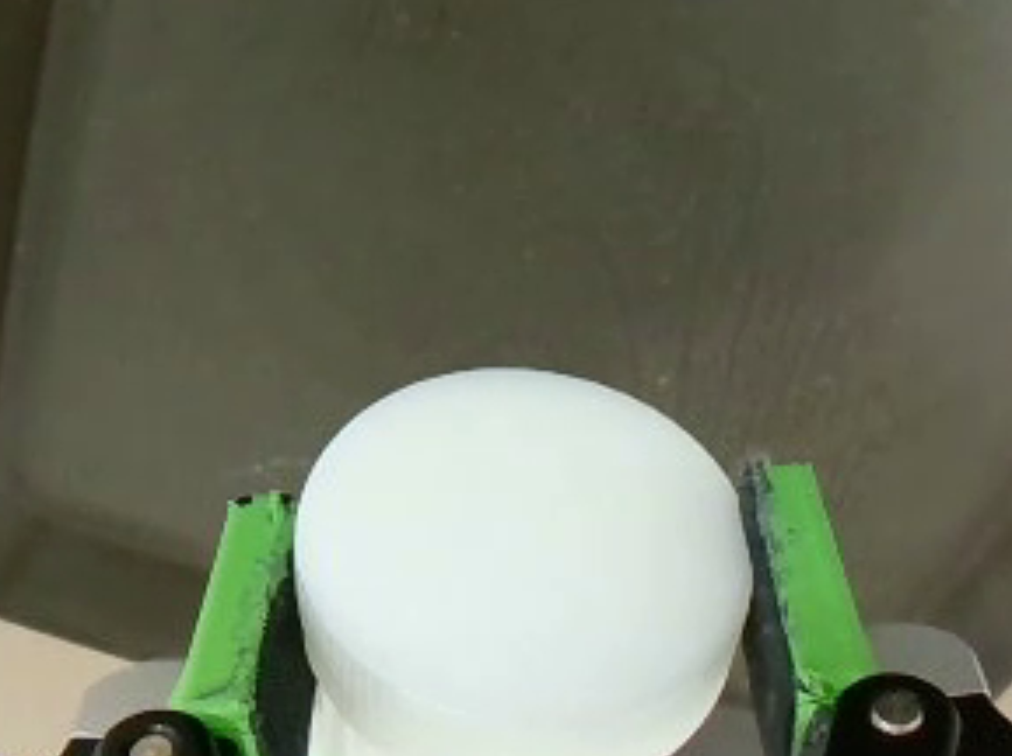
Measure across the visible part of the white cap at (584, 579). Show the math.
True size ~ 4.7 cm
Opposite edges: (299, 579), (747, 579)
Size in the image = 747 - 299 = 448 px
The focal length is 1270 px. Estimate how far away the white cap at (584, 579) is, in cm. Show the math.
Distance = focal length * true size / size in the image = 1270 * 4.7 / 448 = 13.3 cm
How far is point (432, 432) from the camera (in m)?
0.14
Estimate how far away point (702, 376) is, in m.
0.29
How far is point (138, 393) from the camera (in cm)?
29.7
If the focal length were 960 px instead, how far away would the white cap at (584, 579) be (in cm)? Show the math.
Distance = focal length * true size / size in the image = 960 * 4.7 / 448 = 10.1 cm
